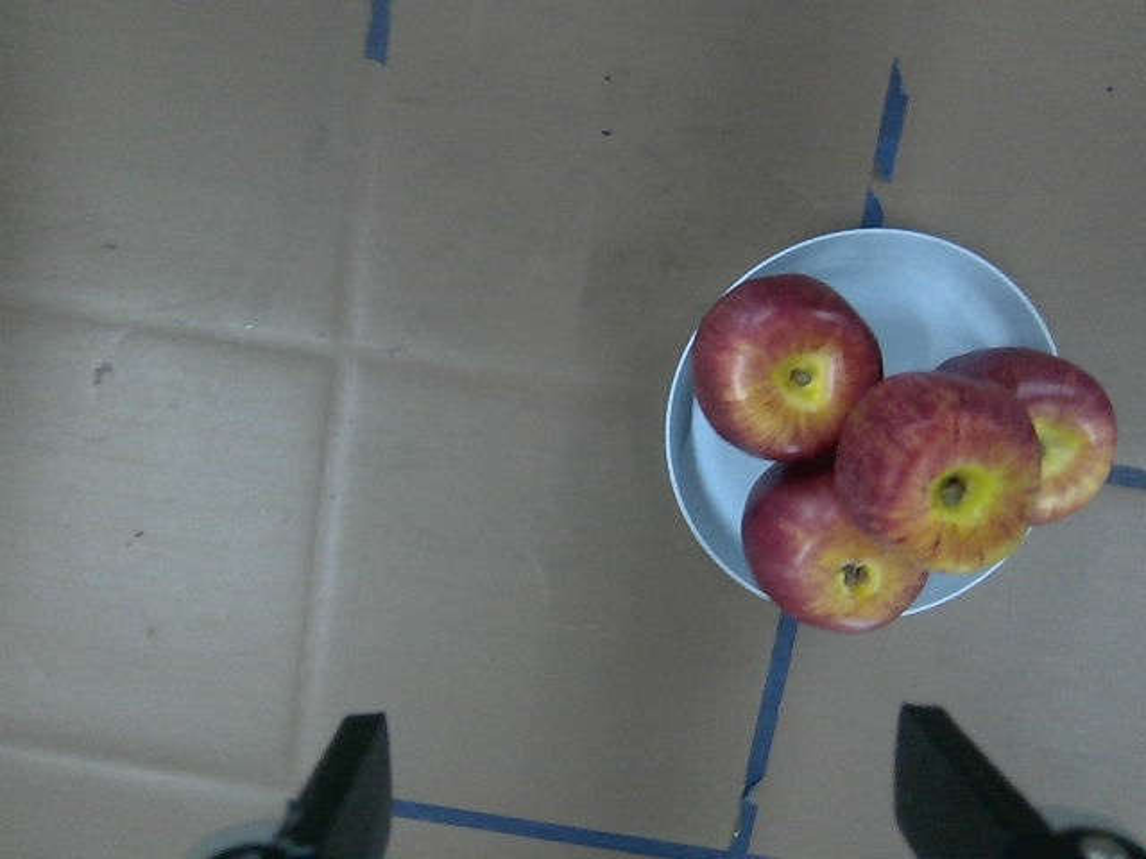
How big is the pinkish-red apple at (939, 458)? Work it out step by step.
Actual size ≈ 6.4 cm
Edges: (918, 557), (958, 376)
Size in pixels = sqrt((958 - 918)^2 + (557 - 376)^2) = 185 px
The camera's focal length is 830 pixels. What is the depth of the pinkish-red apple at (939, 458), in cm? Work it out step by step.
Distance from the camera = focal length * actual size / size in pixels = 830 * 6.4 / 185 = 28.7 cm
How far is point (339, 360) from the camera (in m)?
0.401
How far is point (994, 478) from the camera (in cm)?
27.7
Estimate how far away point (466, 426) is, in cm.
40.5
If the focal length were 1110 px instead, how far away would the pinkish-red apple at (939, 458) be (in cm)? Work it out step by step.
Distance from the camera = focal length * actual size / size in pixels = 1110 * 6.4 / 185 = 38.4 cm
